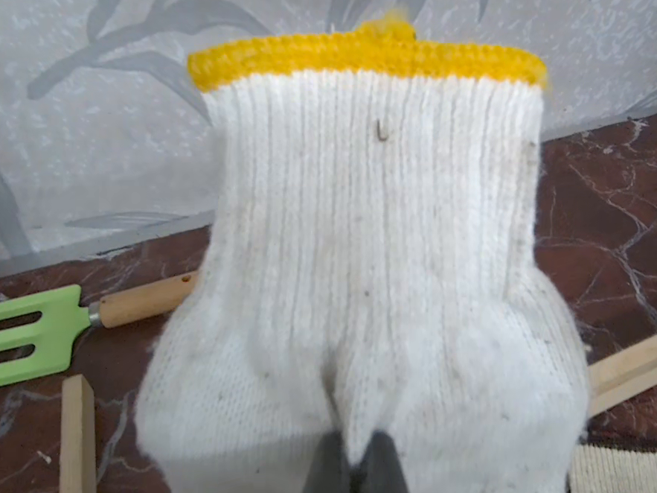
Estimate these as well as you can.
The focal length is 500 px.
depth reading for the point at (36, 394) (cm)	36.8
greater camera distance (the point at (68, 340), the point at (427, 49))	point at (68, 340)
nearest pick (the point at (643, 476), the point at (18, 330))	point at (643, 476)
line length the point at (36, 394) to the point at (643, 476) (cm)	39.1
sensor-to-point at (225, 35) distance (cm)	39.3
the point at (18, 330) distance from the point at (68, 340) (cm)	4.2
